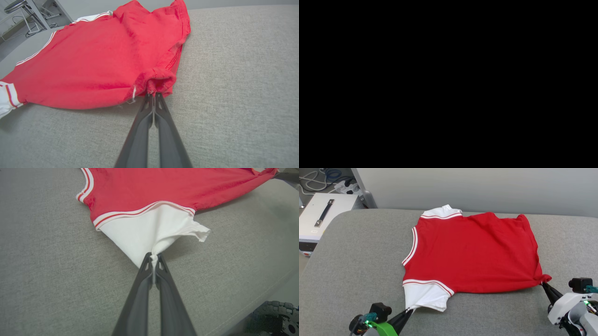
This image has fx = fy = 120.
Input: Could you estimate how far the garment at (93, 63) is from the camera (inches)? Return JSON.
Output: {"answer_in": 8.5}
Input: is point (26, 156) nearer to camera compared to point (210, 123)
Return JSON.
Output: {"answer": false}
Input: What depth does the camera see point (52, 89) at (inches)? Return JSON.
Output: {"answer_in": 8.1}
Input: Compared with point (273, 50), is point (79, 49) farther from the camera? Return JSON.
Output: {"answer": true}
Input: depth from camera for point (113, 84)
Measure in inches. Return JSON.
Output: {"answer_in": 6.9}
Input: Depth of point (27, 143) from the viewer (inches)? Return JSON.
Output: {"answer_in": 6.9}
